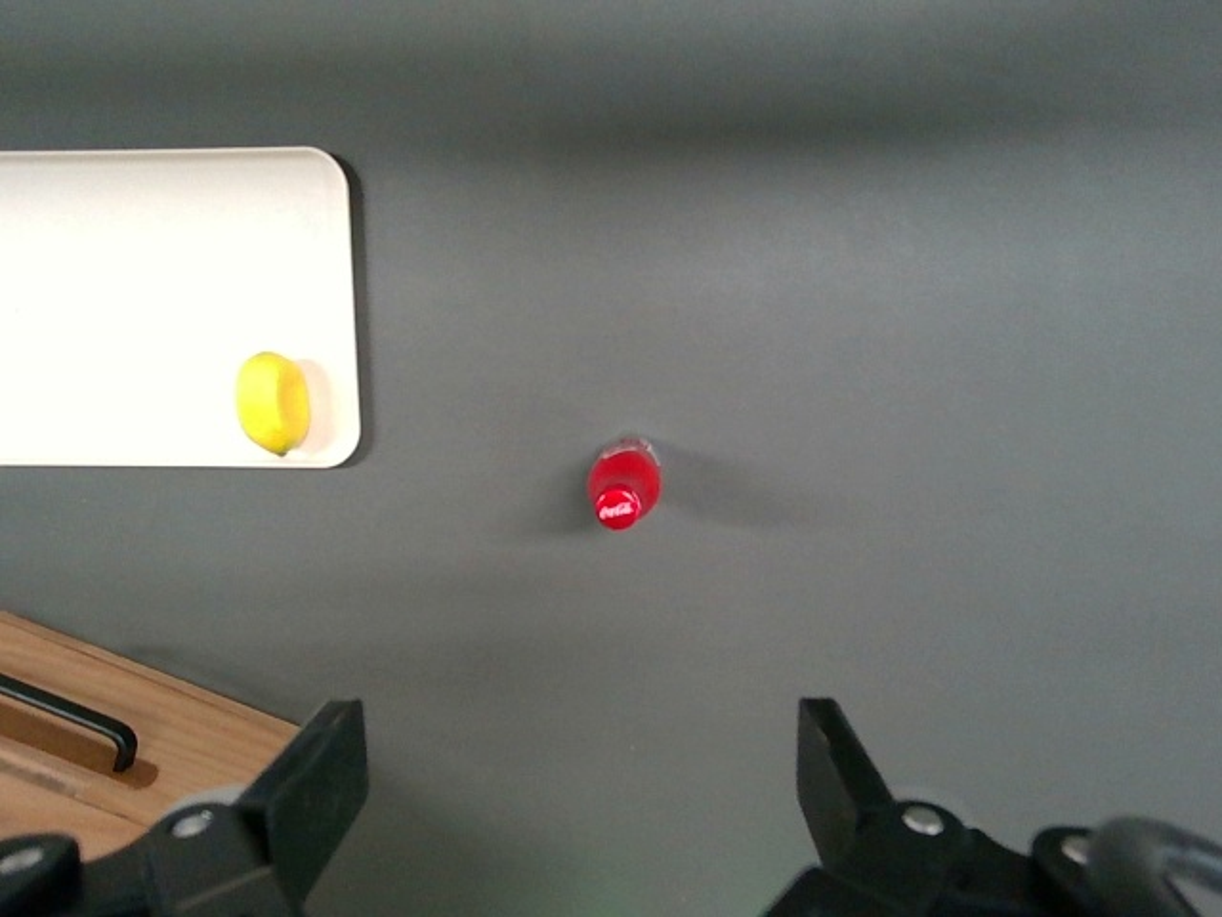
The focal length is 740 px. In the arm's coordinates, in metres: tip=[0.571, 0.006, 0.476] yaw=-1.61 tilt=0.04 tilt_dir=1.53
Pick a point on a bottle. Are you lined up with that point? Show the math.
Bottle: pixel (625, 476)
Spot straight below the gripper: (633, 461)
Gap right in the image ≈ -0.005 m
Gap up in the image ≈ -0.007 m
Image right, in the arm's axes = (cos(yaw), sin(yaw)) = (cos(-1.61), sin(-1.61)) = (-0.039, -0.999)
Image up, in the arm's axes = (-sin(yaw), cos(yaw)) = (0.999, -0.039)
Move = gap right * image right + gap up * image up = -0.005 * (-0.039, -0.999) + (-0.007) * (0.999, -0.039) = (-0.007, 0.005) m
New position = tip + move = (0.571, 0.006) + (-0.007, 0.005) = (0.564, 0.011) m
Distance to move = sqrt((-0.007)^2 + 0.005^2) = 0.009 m
Lined up (within 0.02 m)? 0.009 < 0.02, so yes
